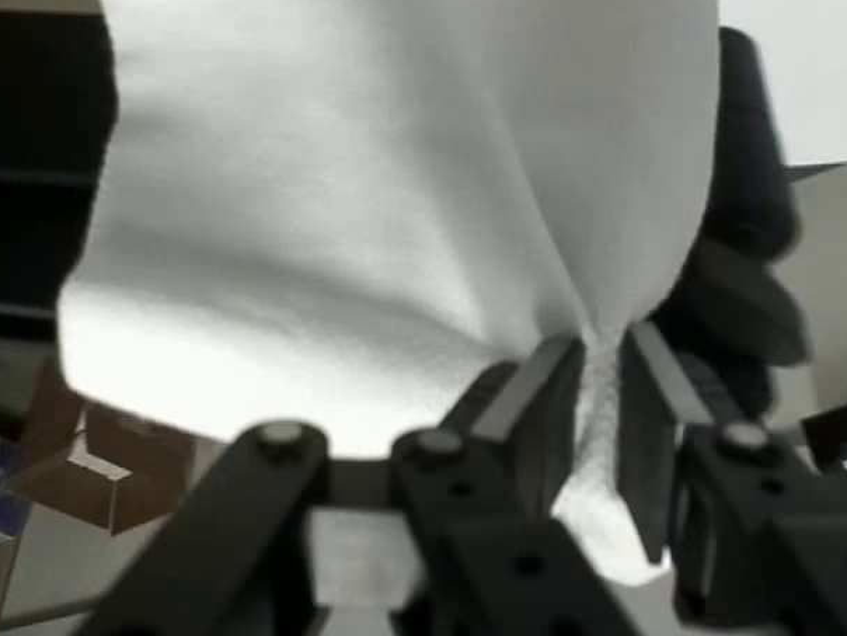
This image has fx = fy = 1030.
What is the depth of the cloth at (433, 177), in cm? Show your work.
Physical size ≈ 10.5 cm
Endpoints: (101, 177), (708, 177)
Apparent size = 708 − 101 = 607 px
Depth = focal length × physical size / apparent size = 1030 × 10.5 / 607 = 17.8 cm
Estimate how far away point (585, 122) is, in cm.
17.9
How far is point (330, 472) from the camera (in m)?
0.120
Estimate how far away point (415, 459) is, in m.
0.121
